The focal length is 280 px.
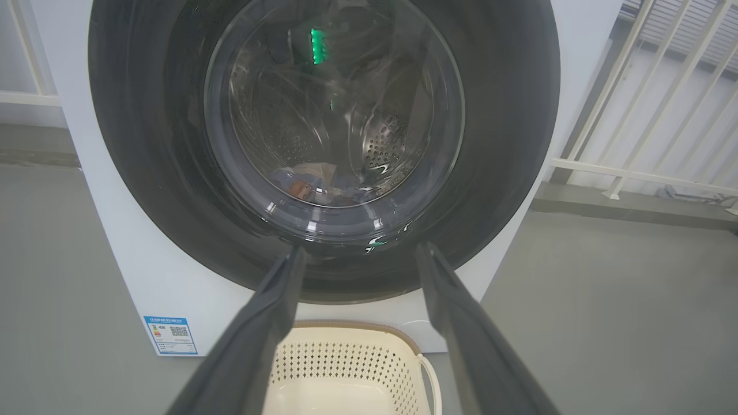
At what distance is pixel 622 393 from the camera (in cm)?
55.5

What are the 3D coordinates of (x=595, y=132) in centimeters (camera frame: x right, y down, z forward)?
(104.0, -31.7, 126.7)

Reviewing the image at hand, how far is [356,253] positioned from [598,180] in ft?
5.184

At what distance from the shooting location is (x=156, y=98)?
25.8cm

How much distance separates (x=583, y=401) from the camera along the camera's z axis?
0.535 metres

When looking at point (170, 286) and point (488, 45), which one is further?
point (170, 286)

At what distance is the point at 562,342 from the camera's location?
65.3 cm

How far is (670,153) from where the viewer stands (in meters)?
1.366

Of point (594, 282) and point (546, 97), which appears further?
point (594, 282)

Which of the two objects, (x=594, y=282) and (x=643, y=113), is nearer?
(x=594, y=282)

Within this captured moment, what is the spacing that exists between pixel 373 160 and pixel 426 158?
0.069 m

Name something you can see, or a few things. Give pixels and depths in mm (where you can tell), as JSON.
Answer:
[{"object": "basket", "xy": [346, 357], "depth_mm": 494}, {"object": "door", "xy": [507, 143], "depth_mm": 314}, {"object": "clothes", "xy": [312, 182]}]

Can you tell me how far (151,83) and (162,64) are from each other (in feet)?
0.066

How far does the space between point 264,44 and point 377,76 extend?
121 millimetres

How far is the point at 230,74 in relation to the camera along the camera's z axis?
288 millimetres

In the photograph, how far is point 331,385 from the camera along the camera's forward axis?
0.505 meters

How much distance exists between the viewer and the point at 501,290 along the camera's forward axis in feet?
2.551

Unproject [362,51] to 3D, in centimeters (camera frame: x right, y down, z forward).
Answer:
(-0.7, -15.8, 29.5)
